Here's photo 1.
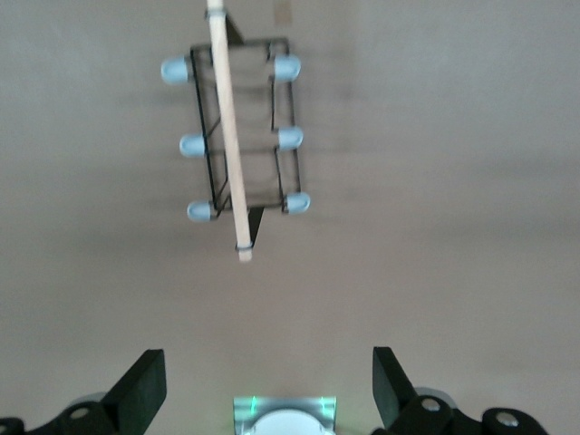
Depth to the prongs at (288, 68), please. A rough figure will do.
About 343 millimetres
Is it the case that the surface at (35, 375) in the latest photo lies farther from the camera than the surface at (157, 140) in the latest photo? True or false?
True
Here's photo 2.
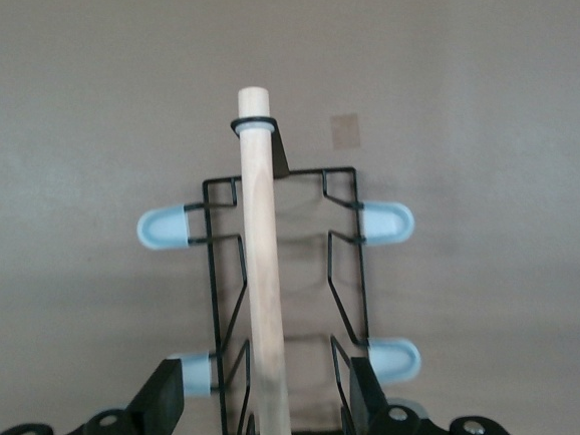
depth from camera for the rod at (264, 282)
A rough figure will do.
About 156 millimetres
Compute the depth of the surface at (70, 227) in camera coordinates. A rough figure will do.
About 344 millimetres
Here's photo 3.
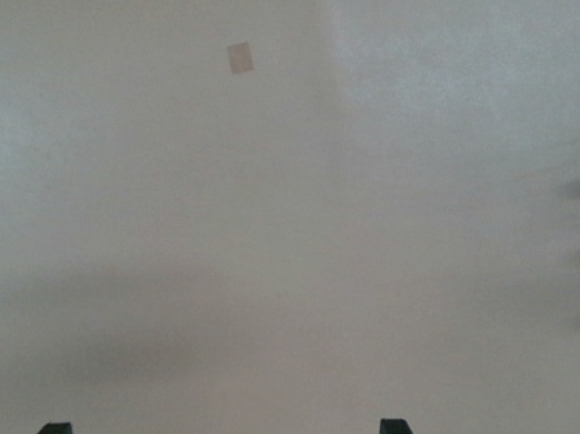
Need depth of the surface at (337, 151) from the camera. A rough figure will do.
About 565 millimetres
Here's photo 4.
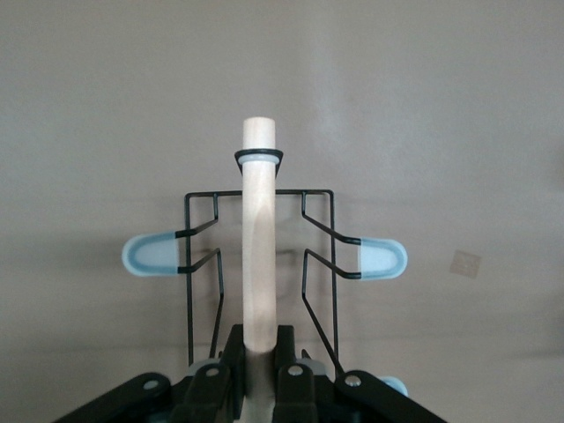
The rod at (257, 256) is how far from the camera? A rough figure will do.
About 134 millimetres
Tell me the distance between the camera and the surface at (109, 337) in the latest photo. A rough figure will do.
About 316 millimetres
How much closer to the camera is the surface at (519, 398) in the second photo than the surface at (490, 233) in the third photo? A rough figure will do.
255 millimetres
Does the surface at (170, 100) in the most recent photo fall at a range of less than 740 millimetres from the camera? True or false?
True
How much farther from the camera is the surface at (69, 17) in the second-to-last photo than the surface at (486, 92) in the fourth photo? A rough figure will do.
207 millimetres
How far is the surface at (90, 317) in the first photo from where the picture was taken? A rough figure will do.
About 591 millimetres
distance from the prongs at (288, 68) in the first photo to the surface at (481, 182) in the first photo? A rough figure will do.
About 354 millimetres
